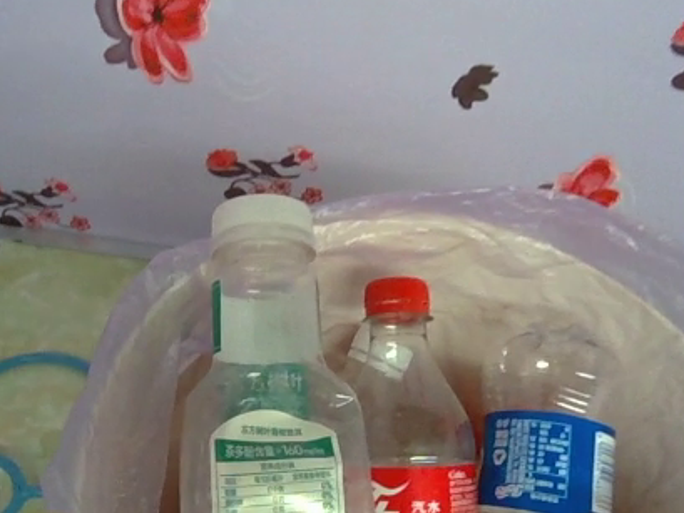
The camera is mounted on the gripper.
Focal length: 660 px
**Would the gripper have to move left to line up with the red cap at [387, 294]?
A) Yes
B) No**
B

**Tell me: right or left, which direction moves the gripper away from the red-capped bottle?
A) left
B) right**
A

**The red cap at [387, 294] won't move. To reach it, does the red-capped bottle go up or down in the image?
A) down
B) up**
B

